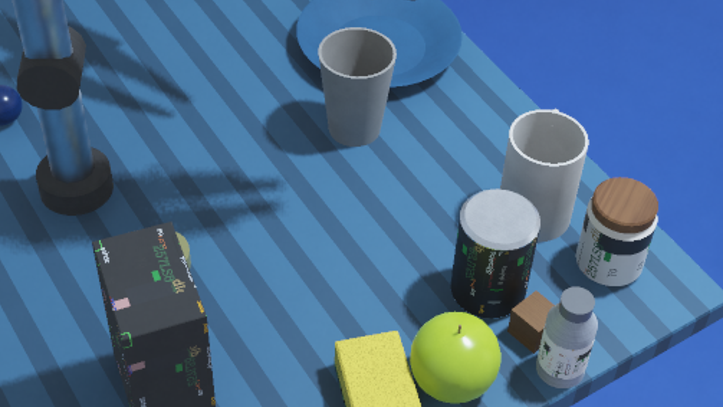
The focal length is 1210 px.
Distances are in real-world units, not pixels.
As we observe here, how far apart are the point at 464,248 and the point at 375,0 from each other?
461 millimetres

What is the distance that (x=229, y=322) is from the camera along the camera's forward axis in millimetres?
1142

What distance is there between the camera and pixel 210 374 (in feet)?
3.302

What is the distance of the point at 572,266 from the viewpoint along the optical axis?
47.15 inches

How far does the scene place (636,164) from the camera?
2433 mm

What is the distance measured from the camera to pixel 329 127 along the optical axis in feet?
4.271

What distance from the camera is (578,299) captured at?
1041mm

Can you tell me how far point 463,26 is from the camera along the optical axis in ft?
8.887

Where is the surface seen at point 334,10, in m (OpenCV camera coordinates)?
(-0.033, -0.229, 1.435)

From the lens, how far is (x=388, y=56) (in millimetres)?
1259

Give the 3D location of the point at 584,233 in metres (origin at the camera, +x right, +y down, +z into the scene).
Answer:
(0.216, 0.030, 1.161)

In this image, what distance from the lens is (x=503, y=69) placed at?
2.615m

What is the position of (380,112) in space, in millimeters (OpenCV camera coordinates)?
(20, -96, 1274)
